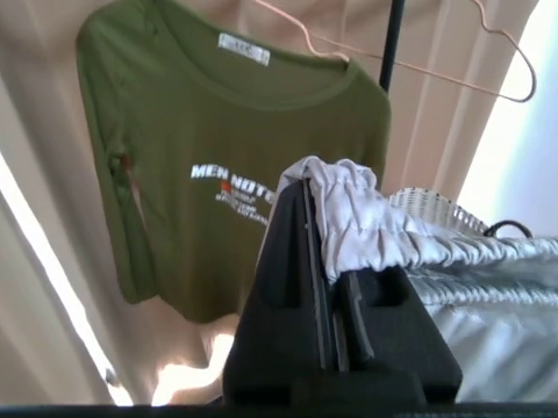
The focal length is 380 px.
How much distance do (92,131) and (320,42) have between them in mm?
447

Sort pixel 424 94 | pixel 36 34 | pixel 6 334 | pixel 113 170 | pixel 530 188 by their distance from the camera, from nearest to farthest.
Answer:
pixel 36 34, pixel 113 170, pixel 6 334, pixel 424 94, pixel 530 188

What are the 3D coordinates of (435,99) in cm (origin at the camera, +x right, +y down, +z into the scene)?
(44.1, -31.1, 105.8)

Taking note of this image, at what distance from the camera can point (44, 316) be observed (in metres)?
0.698

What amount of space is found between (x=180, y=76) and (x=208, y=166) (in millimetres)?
124

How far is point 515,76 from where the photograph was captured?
3.801 ft

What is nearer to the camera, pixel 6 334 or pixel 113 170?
pixel 113 170

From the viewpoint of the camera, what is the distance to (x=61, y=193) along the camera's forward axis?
1.919 feet

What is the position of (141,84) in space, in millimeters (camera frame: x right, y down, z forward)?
(-173, -158, 481)

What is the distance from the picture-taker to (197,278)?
68.0 cm

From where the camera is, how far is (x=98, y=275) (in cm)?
71.3

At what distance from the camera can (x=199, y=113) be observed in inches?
18.85

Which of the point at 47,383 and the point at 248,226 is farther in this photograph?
the point at 47,383

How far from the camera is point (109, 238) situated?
2.210 feet

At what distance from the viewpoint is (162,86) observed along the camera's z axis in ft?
1.555

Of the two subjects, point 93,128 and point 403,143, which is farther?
point 403,143

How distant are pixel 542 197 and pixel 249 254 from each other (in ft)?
3.859

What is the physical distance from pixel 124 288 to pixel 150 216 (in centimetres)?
20.9

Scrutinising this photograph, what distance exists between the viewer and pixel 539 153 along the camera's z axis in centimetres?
122.1

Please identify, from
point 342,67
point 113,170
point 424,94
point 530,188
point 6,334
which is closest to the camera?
point 342,67

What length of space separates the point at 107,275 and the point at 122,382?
1.097 ft

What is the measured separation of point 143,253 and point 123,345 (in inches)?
11.10

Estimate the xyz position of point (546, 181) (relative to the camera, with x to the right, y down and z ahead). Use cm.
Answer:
(90.1, -9.2, 124.4)
